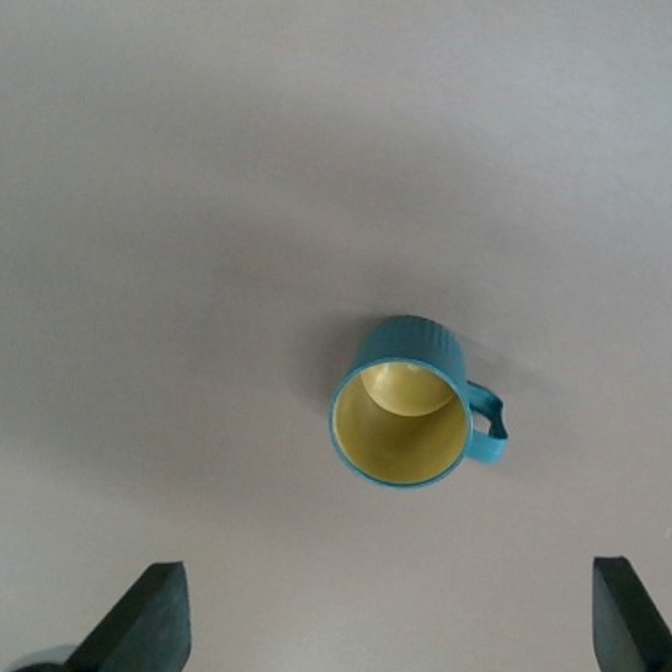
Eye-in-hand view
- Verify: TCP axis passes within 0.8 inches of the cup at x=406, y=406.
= No.
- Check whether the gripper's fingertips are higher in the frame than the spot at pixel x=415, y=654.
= Yes.
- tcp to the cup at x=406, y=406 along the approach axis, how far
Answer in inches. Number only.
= 12.3
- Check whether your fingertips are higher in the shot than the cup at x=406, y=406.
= No.
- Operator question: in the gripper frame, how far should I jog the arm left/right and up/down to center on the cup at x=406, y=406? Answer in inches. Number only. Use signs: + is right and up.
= -0.3, -1.4
